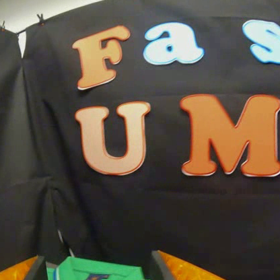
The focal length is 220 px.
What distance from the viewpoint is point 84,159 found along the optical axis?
39.81 inches

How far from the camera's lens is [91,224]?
3.403 ft

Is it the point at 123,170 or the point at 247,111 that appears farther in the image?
the point at 123,170

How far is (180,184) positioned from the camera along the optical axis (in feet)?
2.77

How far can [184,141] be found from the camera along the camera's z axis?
2.761 ft

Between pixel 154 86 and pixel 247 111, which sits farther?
pixel 154 86

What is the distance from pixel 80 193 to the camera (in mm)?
1037

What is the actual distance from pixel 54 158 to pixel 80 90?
0.42 meters

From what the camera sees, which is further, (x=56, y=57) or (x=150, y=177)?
(x=56, y=57)

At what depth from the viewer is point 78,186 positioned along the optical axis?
1.04m

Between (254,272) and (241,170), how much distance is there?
519 millimetres

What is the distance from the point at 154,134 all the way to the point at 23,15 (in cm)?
142.0

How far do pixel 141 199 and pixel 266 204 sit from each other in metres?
0.53

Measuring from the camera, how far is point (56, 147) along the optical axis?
1.09 metres

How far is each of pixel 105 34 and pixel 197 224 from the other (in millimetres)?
1097

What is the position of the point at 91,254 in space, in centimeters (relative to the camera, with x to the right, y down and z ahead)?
(-24.7, 71.9, 103.5)

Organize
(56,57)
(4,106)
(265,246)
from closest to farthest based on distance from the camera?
(265,246), (4,106), (56,57)

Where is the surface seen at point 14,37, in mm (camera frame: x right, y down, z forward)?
(-695, -752, 1040)

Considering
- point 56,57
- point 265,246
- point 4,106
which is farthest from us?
point 56,57

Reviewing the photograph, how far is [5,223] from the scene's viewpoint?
78.2cm

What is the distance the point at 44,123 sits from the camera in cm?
108.6

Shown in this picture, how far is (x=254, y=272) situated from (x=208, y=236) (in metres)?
0.31

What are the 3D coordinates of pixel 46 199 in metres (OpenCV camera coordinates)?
(-0.477, 0.346, 1.017)
